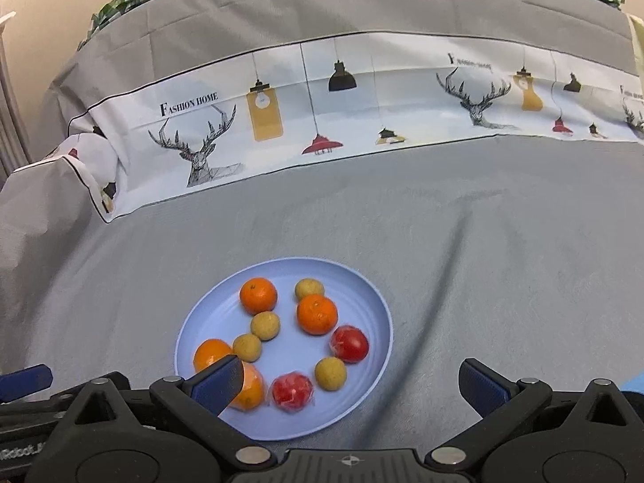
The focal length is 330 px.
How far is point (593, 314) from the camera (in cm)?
28.4
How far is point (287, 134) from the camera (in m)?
0.63
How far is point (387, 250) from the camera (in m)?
0.39
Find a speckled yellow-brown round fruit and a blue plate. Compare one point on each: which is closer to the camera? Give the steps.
Speckled yellow-brown round fruit: pixel (331, 373), depth ≈ 25.4 cm
Blue plate: pixel (217, 315), depth ≈ 32.6 cm
Depths: 25.4 < 32.6
Closer: speckled yellow-brown round fruit
